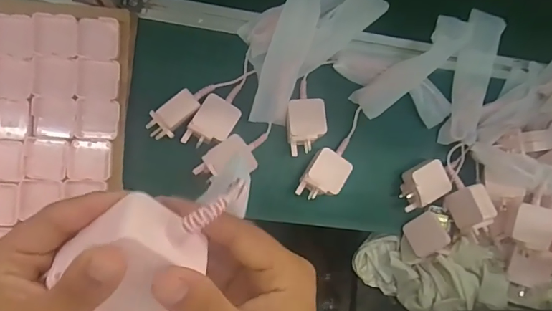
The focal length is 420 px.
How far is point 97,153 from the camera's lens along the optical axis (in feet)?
2.106

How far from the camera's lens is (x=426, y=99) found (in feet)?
2.348

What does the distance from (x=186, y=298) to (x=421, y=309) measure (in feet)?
2.031

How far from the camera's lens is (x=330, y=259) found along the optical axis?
0.993m

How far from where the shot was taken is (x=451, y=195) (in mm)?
722

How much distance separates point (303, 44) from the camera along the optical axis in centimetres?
68.3

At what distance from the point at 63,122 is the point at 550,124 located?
2.573ft

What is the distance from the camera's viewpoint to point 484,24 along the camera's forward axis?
75.5cm

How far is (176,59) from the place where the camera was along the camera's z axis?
2.780 ft

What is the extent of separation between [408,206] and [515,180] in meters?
0.170

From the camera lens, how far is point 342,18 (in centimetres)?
70.9

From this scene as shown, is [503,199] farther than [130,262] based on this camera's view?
Yes

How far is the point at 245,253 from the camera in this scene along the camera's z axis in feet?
0.807

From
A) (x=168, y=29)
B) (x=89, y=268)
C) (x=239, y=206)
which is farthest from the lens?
(x=168, y=29)

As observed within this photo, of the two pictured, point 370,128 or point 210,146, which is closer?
point 210,146

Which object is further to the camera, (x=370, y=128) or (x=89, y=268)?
(x=370, y=128)

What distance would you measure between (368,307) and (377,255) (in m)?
0.105

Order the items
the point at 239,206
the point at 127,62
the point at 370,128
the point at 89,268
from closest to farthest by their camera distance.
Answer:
the point at 89,268 → the point at 239,206 → the point at 127,62 → the point at 370,128

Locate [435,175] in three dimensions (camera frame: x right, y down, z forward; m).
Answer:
(0.269, 0.033, 0.715)

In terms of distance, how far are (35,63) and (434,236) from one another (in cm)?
67.4

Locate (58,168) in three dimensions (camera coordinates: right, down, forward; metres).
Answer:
(-0.325, 0.020, 0.634)

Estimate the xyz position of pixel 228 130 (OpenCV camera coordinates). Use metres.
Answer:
(-0.074, -0.038, 0.661)

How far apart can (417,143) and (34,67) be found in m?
0.625
